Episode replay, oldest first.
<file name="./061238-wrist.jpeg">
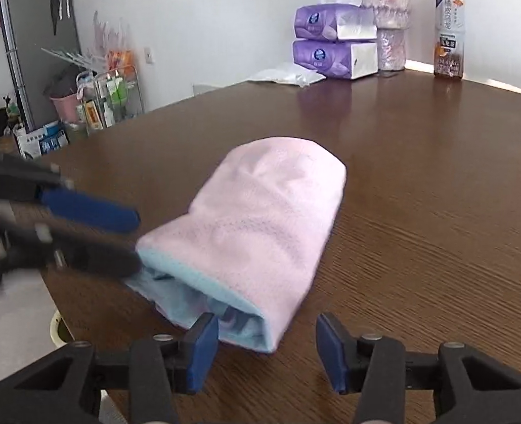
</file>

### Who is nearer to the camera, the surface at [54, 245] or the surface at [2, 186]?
the surface at [54, 245]

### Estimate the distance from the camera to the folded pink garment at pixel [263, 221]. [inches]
about 7.8 inches

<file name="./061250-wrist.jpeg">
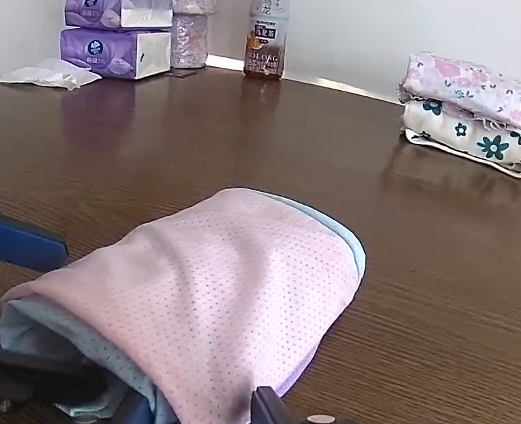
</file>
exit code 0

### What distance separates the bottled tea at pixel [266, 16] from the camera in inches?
about 29.9 inches

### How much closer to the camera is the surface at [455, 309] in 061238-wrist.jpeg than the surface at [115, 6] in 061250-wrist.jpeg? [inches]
17.7 inches

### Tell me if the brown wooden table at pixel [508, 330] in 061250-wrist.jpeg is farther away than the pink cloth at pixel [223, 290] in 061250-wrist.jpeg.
yes

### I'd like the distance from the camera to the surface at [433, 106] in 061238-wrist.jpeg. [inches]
about 19.6 inches

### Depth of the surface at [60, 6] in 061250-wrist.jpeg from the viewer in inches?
about 38.3 inches

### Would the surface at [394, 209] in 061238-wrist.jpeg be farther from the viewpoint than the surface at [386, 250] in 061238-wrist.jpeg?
yes

